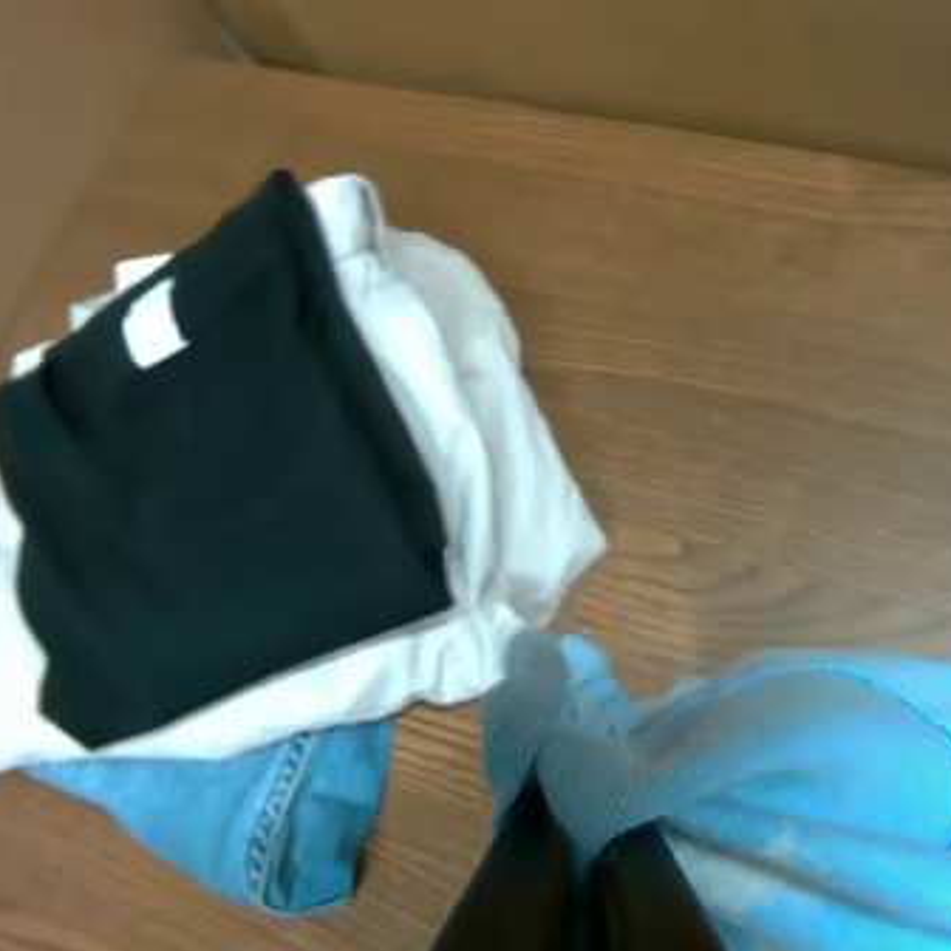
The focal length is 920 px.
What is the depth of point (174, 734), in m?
0.416
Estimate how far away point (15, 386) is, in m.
0.441
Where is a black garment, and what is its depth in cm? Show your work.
Pixel: (222, 493)
Endpoints: (26, 528), (382, 382)
Span in the image = sqrt((382 - 26)^2 + (528 - 382)^2) = 385 px
Real span ≈ 17.6 cm
Distance from the camera = focal length * real span / span in the image = 920 * 17.6 / 385 = 42.1 cm
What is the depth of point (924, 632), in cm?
44.3
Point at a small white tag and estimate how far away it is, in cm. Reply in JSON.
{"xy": [151, 329], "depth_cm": 40.7}
